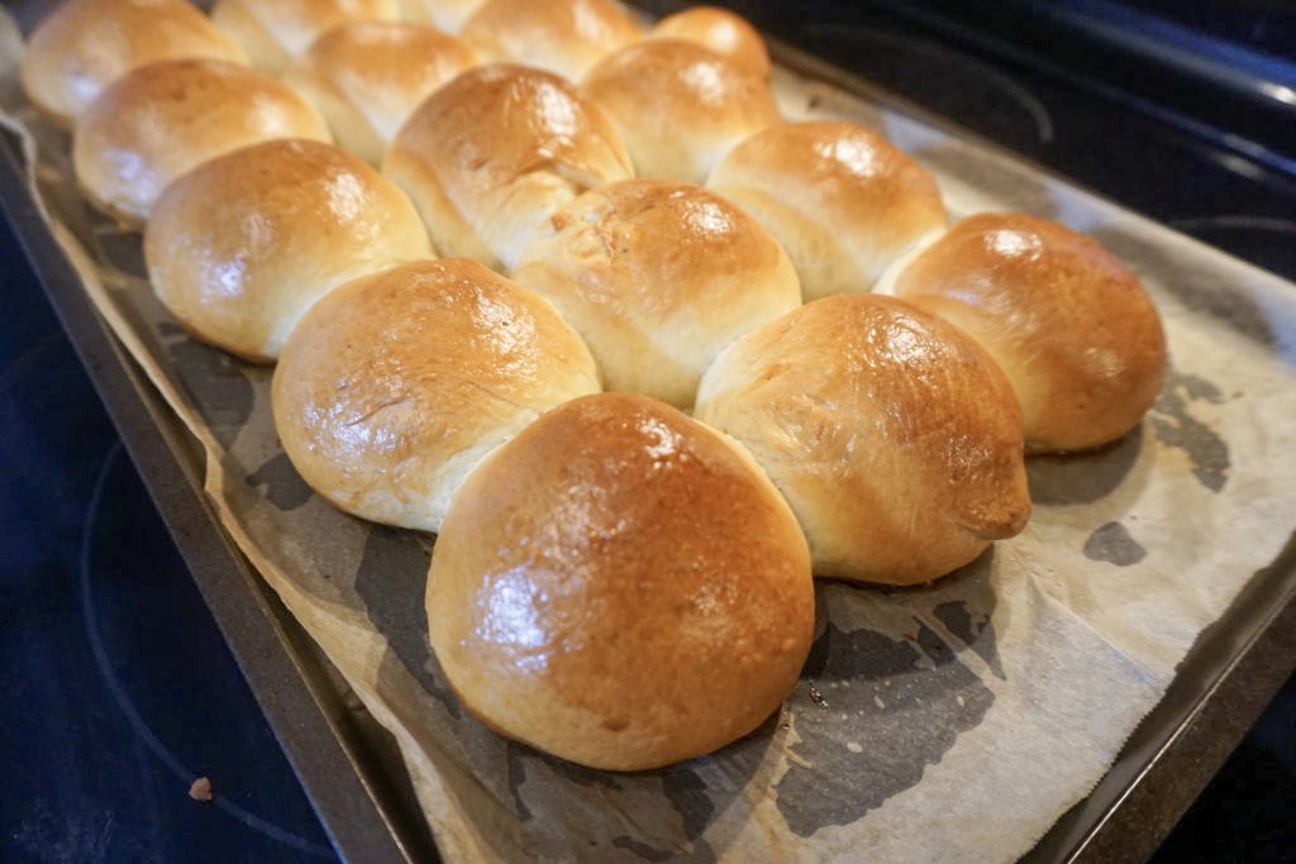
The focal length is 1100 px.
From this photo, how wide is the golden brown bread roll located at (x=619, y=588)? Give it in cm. 8.0 cm
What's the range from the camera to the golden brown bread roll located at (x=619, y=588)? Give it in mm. 222 mm
